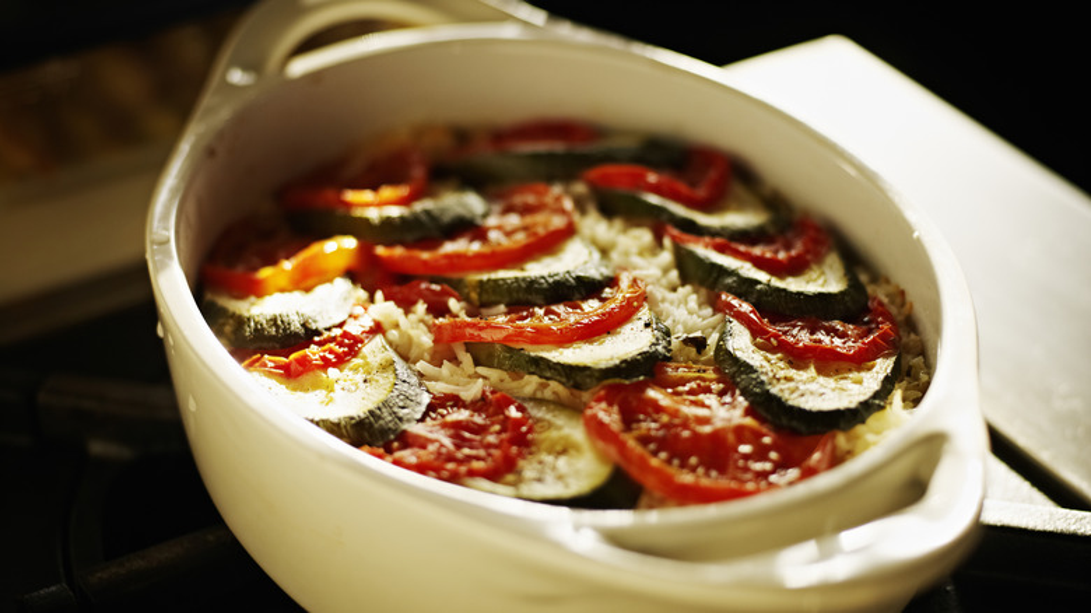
Measured from the camera, the dish handle at x=845, y=549 is 30.6 cm away.
The depth of the zucchini slice at x=564, y=160 is 49.6 cm.
From the viewpoint of this photo, the tomato slice at x=698, y=438 is 37.1 cm away.
Point x=111, y=115 sits 66.2 cm from the camera.
Judging by eye, point x=83, y=321 is 51.6 cm from the camera.
Measured from the camera, point x=318, y=282 is 44.6 cm away.
Along the camera's viewing axis, point x=890, y=458 is 32.4 cm out.
